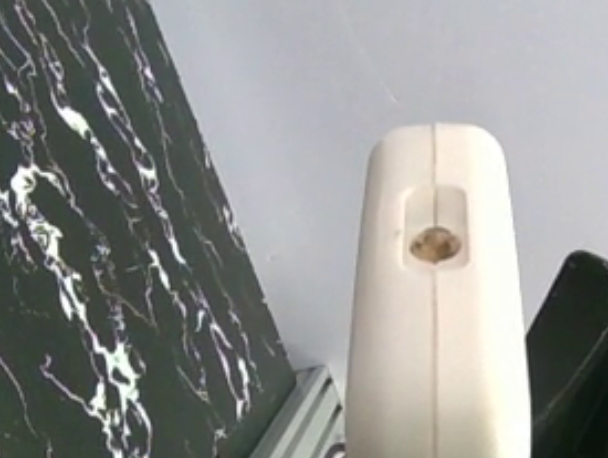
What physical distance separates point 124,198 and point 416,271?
20.64 inches

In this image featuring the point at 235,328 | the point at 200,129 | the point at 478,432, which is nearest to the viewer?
the point at 478,432

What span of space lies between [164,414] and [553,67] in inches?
16.64

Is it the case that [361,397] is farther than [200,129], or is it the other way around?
[200,129]

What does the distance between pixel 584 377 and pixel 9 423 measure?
307mm

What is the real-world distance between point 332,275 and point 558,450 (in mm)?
606

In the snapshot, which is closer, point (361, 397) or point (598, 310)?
point (361, 397)

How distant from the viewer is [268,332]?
747 millimetres

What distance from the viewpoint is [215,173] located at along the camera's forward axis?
74.2cm

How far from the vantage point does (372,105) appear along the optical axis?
765 millimetres

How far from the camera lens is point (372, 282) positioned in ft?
0.275

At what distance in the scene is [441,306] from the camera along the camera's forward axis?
79 mm

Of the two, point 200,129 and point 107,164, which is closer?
point 107,164

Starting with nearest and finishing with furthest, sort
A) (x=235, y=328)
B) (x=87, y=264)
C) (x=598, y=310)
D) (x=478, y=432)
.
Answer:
(x=478, y=432), (x=598, y=310), (x=87, y=264), (x=235, y=328)

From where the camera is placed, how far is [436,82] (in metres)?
0.747

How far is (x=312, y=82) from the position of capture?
0.772m

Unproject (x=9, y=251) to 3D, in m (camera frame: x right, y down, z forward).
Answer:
(-0.147, 0.013, 0.468)

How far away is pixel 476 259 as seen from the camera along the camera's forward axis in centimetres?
8.3

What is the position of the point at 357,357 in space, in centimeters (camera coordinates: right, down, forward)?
(0.5, 1.2, 7.8)

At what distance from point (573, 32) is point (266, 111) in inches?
10.63

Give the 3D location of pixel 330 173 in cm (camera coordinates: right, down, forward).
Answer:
(2.6, -4.8, 78.9)

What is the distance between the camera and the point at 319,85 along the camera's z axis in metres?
0.772

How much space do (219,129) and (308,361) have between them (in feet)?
0.760
